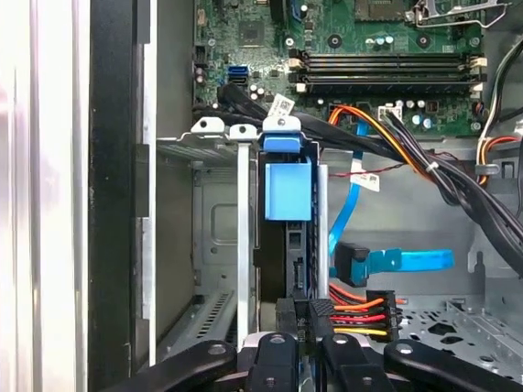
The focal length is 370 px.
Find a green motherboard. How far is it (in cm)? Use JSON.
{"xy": [332, 21], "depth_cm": 31.0}
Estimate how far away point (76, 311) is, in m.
0.332
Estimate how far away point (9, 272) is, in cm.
33.3
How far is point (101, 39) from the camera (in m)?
0.154
